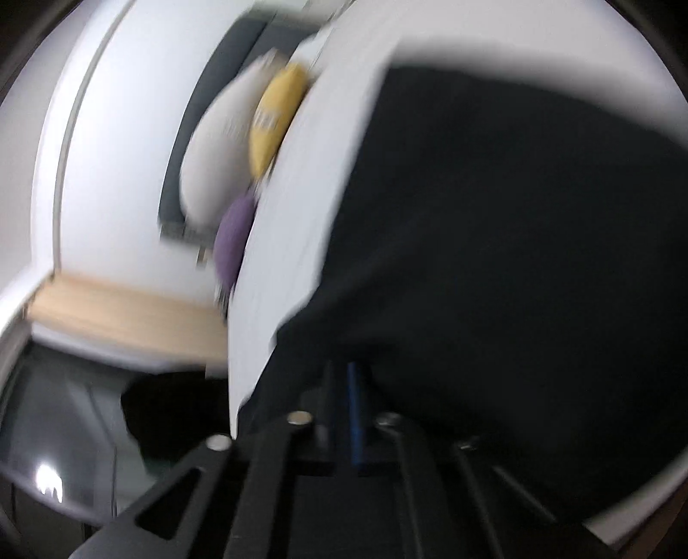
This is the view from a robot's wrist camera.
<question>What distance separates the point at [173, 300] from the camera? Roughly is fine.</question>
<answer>About 2.25 m.</answer>
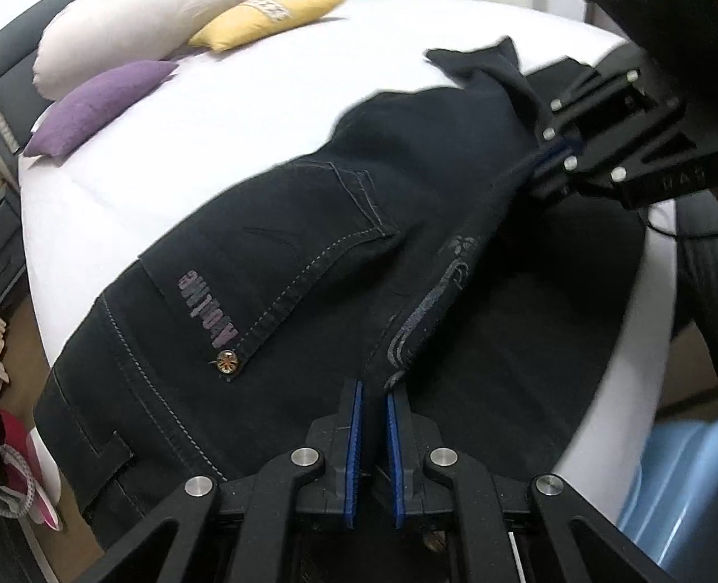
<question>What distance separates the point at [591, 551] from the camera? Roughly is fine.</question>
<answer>About 0.04 m.</answer>
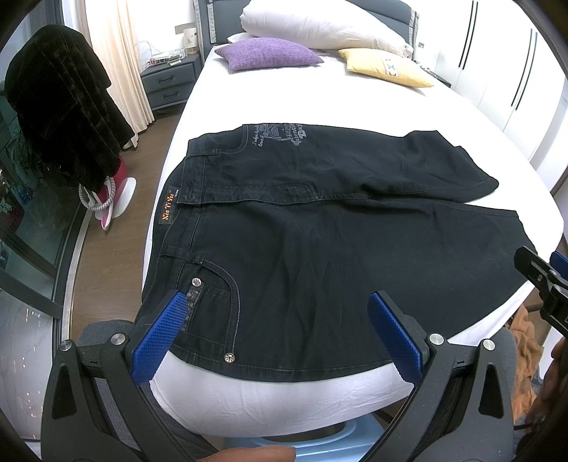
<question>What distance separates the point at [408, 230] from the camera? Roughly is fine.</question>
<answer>About 0.30 m.</answer>
